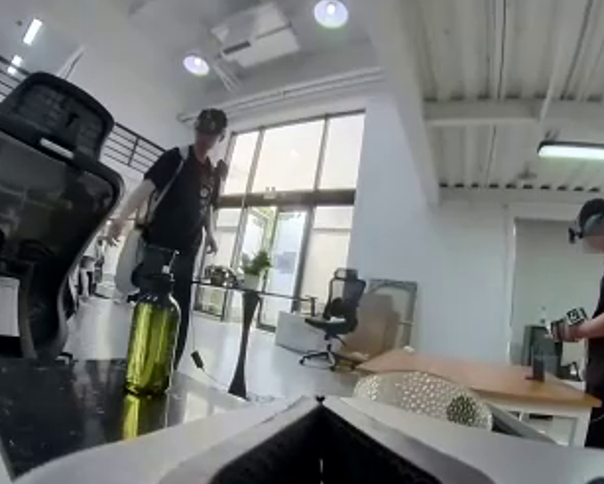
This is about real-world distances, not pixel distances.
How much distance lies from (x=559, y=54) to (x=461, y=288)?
126.29 inches

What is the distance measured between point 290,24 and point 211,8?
1.415 metres

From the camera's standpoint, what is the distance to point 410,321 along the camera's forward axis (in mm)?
4057

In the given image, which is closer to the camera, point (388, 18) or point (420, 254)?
point (388, 18)

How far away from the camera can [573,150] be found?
2023mm

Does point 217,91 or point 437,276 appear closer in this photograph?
point 437,276

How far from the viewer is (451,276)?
13.370 ft

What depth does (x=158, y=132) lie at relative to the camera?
587.2cm

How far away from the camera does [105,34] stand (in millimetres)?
4233

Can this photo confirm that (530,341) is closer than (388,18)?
No

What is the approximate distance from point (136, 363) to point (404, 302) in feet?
13.914

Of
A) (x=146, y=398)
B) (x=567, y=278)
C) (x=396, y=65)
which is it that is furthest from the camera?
(x=567, y=278)

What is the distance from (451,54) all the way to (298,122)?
4205mm

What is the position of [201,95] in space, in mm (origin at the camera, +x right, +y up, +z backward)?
(-2310, 3361, -6305)

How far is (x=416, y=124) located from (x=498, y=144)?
121.1 centimetres

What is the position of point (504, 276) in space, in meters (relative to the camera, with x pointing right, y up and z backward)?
(2.929, -0.485, -3.749)

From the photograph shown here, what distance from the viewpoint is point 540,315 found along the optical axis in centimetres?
344.1

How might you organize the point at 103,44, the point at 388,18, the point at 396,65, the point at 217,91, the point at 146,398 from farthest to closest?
the point at 217,91 → the point at 103,44 → the point at 396,65 → the point at 388,18 → the point at 146,398

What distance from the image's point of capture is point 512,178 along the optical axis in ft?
11.787

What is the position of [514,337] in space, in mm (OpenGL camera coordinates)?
(3027, -1355, -3541)

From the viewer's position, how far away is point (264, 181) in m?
6.058

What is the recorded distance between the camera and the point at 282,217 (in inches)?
225.33

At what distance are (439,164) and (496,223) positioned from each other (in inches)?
51.45
